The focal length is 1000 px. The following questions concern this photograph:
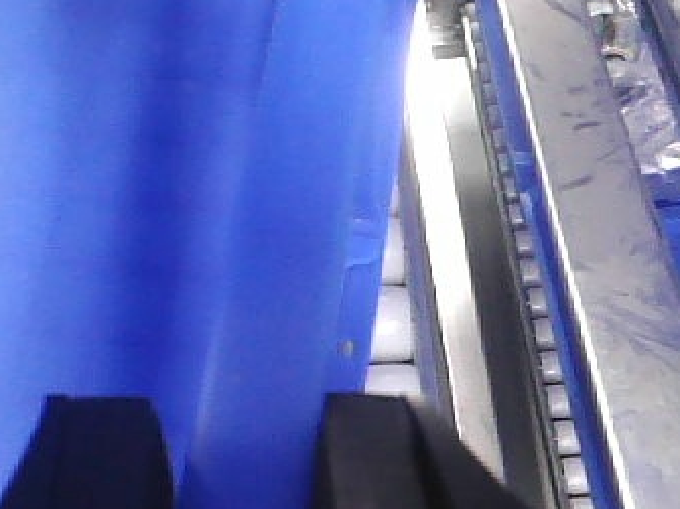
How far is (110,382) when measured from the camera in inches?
10.65

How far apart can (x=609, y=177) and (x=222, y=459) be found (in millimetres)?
303

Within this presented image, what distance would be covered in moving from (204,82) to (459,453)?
227 millimetres

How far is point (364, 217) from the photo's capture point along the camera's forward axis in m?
0.14

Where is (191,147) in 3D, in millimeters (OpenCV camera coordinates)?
(-45, -33, 302)

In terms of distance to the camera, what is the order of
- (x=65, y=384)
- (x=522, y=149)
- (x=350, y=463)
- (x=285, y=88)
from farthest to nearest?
1. (x=522, y=149)
2. (x=65, y=384)
3. (x=285, y=88)
4. (x=350, y=463)

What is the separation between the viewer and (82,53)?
31.3 centimetres

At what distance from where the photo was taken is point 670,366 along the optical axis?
13.42 inches

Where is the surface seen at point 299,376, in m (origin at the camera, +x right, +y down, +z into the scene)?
(-0.005, 0.014, 0.115)

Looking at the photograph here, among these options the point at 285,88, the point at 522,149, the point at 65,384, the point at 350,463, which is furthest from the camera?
the point at 522,149

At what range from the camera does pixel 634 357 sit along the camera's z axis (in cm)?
34.4

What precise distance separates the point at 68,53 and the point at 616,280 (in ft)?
0.66

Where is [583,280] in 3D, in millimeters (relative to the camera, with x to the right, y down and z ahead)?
(84, 9, 364)

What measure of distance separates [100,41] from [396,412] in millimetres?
237

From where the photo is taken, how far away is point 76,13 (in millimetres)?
318

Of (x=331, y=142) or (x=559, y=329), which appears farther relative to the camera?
(x=559, y=329)

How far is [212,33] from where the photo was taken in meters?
0.32

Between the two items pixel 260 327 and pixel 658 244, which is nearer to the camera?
pixel 260 327

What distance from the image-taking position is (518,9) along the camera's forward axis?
0.44 meters

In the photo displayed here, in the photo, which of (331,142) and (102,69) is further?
(102,69)

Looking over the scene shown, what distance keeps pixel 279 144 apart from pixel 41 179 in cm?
18.1

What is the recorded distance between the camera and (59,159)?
0.30 m

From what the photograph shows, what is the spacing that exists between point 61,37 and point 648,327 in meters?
0.21
